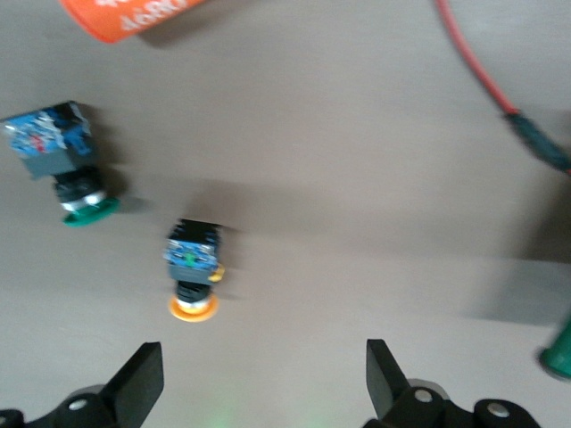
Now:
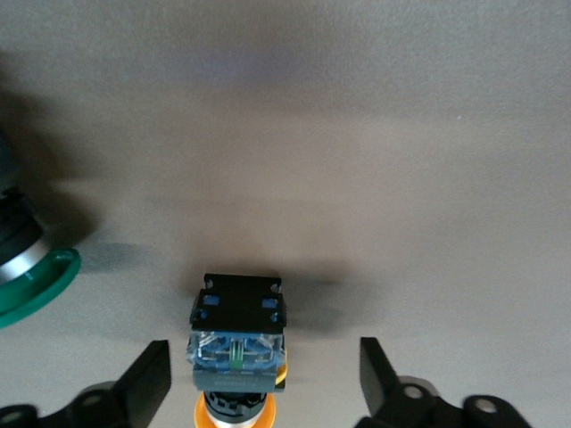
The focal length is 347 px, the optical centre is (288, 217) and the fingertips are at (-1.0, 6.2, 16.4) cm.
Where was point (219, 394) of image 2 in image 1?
[181, 283]
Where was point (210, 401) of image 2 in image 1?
[177, 289]
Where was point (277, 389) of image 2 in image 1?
[213, 284]
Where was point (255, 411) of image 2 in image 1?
[201, 296]
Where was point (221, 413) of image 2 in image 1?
[182, 295]
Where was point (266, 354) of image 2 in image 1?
[205, 258]
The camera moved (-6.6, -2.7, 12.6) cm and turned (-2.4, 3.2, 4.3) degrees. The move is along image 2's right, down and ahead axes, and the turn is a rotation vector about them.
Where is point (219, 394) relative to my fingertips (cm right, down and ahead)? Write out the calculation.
Same point in image 1: (181, 283)
Lens distortion: small
With the camera's turn undone = (181, 283) rotated by (2.4, -3.2, -4.3) degrees = (165, 278)
Disparity in y = 278 - 394 = -116 px
Pixels from centre = 278 - 217 = 61 px
Depth = (focal length * move down - pixels from centre * move ahead) / disparity = (347 * (-2.7) - 61 * 12.6) / (-116) = (-936.9 - 768.6) / (-116) = -1705.5 / (-116) = 14.7 cm
Right of the camera = (x - centre x) * depth / focal length = (219 - 288) * 14.7 / 347 = -2.9 cm
Down from the camera = (y - centre y) * depth / focal length = (394 - 217) * 14.7 / 347 = 7.5 cm
Offset = (right, down, depth) - fingertips = (-2.9, 7.5, 14.7) - (-1.0, 6.2, 16.4) = (-1.9, 1.3, -1.7) cm
Between the fingers? maybe
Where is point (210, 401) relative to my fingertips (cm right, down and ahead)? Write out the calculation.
Same point in image 1: (177, 289)
Lens distortion: small
With the camera's turn undone = (177, 289) rotated by (2.4, -3.2, -4.3) degrees = (162, 284)
Disparity in y = 284 - 401 = -117 px
Pixels from centre = 284 - 217 = 67 px
Depth = (focal length * move down - pixels from centre * move ahead) / disparity = (347 * (-2.7) - 67 * 12.6) / (-117) = (-936.9 - 844.2) / (-117) = -1781.1 / (-117) = 15.2 cm
Right of the camera = (x - centre x) * depth / focal length = (210 - 288) * 15.2 / 347 = -3.4 cm
Down from the camera = (y - centre y) * depth / focal length = (401 - 217) * 15.2 / 347 = 8.1 cm
Offset = (right, down, depth) - fingertips = (-3.4, 8.1, 15.2) - (-1.0, 6.2, 16.4) = (-2.4, 1.9, -1.2) cm
Between the fingers? maybe
